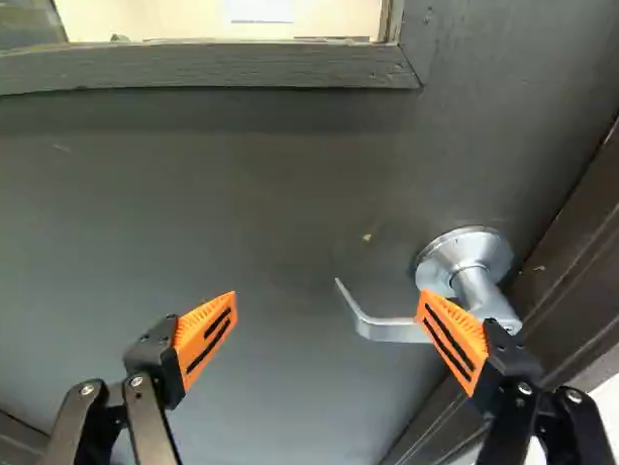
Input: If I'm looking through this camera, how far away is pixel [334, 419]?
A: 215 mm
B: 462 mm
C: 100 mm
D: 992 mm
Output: B
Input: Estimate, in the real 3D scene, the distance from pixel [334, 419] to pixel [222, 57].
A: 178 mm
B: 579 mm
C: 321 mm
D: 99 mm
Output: B
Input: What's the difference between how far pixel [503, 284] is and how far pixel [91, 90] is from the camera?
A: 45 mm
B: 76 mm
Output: B
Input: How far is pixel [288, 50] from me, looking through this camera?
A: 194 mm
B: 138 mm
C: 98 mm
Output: B
